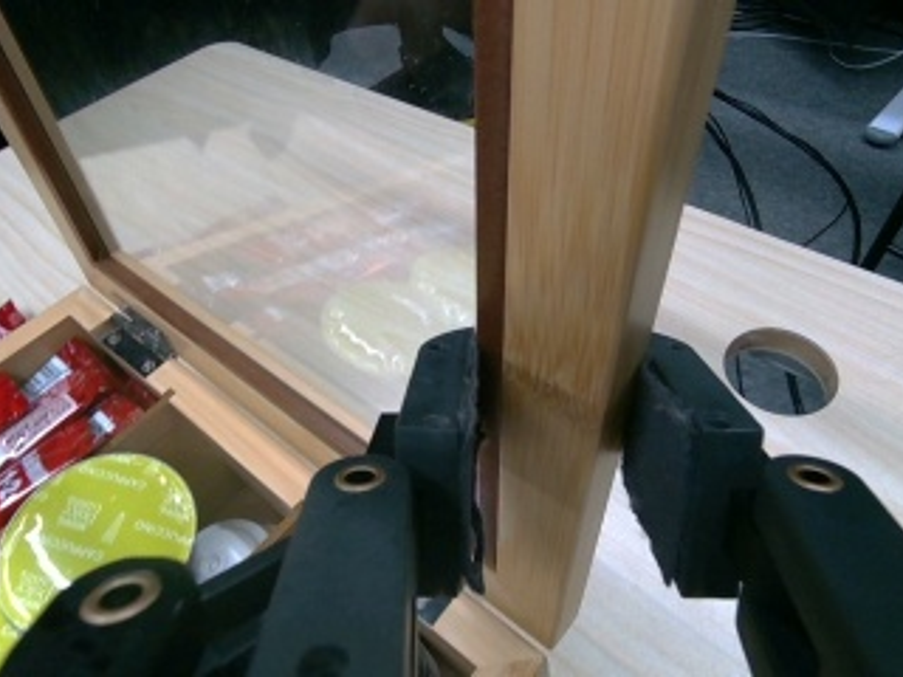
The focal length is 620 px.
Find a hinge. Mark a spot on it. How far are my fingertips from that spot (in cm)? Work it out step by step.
Where the fingertips would meet: at (544, 373), depth ≈ 11.2 cm
Hinge: at (136, 342), depth ≈ 22.7 cm
Ahead = object depth − fingertip depth = 22.7 − 11.2 = 11.5 cm
Right of the fingertips ≈ -14.2 cm
Down from the fingertips ≈ -0.5 cm
Distance = √(ahead² + right² + down²) = √(11.5² + (-14.2)² + (-0.5)²) = 18.3 cm
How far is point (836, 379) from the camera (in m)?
0.279
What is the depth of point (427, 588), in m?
0.077
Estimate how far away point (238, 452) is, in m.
0.191
